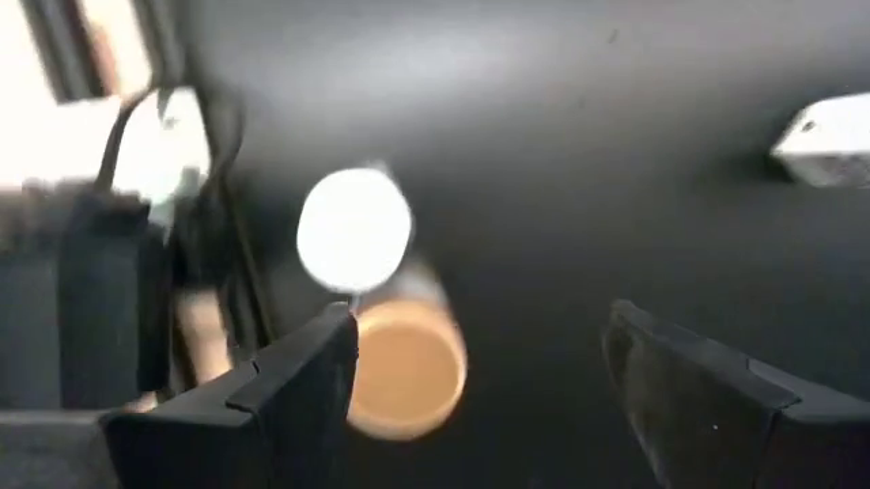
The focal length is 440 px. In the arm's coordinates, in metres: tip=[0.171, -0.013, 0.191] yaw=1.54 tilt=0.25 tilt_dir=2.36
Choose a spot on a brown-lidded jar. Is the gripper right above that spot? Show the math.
Brown-lidded jar: pixel (405, 367)
Going straight down, the gripper lands at: (405, 232)
Gap right in the picture ~ -0.012 m
Gap up in the picture ~ -0.044 m
Picture right, in the arm's axes = (cos(yaw), sin(yaw)) = (cos(1.54), sin(1.54)) = (0.031, 1.000)
Picture up, in the arm's axes = (-sin(yaw), cos(yaw)) = (-1.000, 0.031)
Move = gap right * picture right + gap up * picture up = -0.012 * (0.031, 1.000) + (-0.044) * (-1.000, 0.031) = (0.044, -0.013) m
Target = tip + move = (0.171, -0.013) + (0.044, -0.013) = (0.215, -0.026) m
Length of the move = sqrt(0.044**2 + (-0.013)**2) = 0.046 m
Lined up (within 0.02 m)? 0.046 >= 0.02, so no
